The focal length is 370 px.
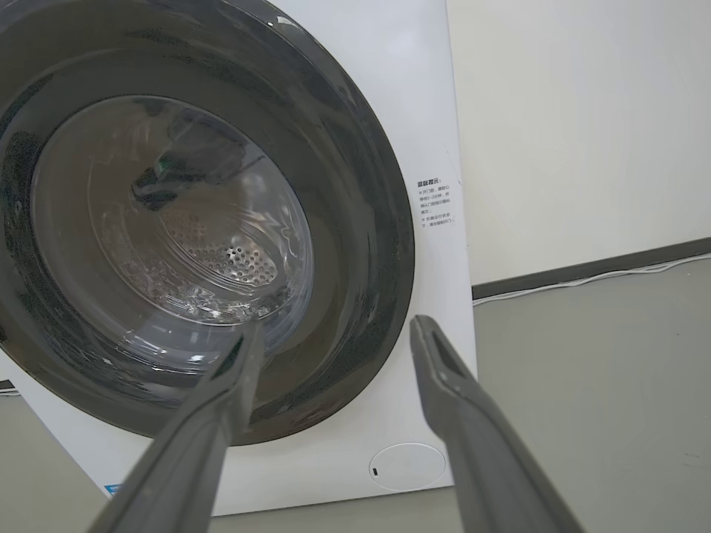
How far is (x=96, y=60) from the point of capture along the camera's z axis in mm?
280

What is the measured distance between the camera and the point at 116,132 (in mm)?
340

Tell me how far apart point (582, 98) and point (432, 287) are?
1.693 ft

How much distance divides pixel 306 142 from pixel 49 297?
1.162ft

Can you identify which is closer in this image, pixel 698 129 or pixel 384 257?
pixel 384 257

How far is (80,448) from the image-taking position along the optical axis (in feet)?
1.733

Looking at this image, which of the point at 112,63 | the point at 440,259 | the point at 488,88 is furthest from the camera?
the point at 488,88

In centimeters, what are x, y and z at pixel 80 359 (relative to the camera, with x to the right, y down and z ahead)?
(-33.1, 11.2, 41.2)

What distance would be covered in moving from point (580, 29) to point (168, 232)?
70.7cm

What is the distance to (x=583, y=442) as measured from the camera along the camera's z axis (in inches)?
22.38

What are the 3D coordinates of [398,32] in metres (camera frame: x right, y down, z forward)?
(0.034, -0.189, 0.294)

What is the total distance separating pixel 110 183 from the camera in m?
0.372

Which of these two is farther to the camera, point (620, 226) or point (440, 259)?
point (620, 226)

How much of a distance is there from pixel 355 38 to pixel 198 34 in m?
0.121

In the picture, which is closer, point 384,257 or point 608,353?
point 384,257

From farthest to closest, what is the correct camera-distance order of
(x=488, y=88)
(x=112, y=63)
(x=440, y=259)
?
1. (x=488, y=88)
2. (x=440, y=259)
3. (x=112, y=63)

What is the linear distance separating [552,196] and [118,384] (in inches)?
31.83

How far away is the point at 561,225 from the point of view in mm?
780

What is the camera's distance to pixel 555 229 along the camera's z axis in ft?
2.576

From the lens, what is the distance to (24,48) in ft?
0.872

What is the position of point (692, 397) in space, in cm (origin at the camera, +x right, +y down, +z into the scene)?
(52.6, 20.5, 58.2)

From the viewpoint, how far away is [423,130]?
1.079 ft

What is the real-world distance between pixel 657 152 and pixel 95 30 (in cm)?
89.2
